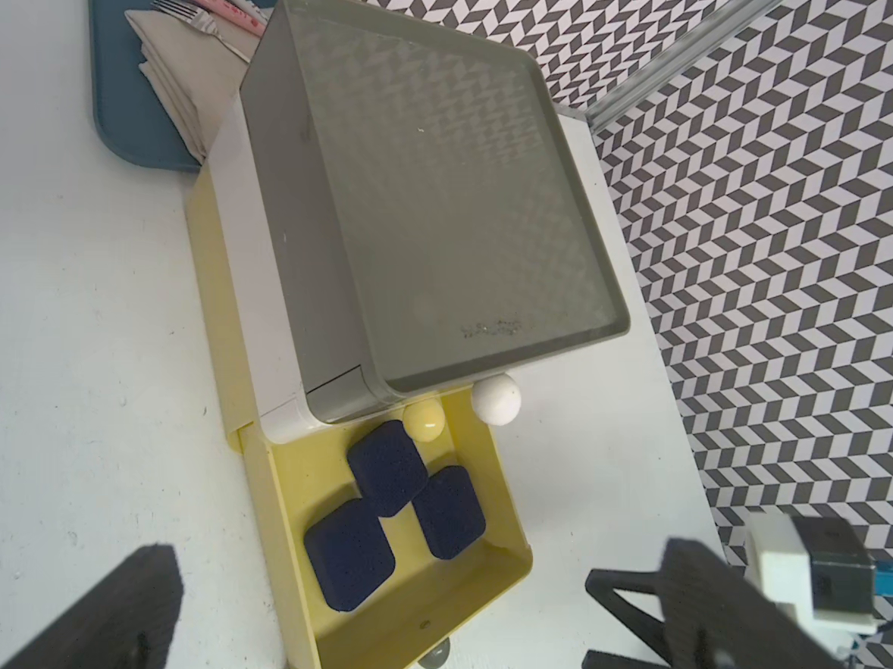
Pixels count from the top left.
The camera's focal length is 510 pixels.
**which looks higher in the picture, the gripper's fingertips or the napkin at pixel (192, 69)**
the napkin at pixel (192, 69)

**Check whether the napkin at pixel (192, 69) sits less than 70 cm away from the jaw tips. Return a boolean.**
true

